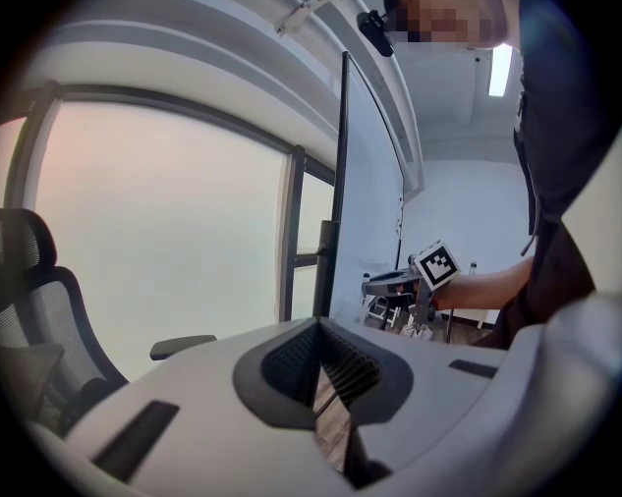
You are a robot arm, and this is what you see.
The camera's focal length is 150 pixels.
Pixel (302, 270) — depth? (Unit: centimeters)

roughly 125.6 cm

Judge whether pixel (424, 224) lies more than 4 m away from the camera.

no

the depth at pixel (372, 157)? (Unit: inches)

roughly 16.9 in

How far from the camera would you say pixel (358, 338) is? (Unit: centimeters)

roughly 7.8 cm

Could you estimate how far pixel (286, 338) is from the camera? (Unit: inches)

roughly 3.1 in

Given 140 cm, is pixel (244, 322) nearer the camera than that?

yes

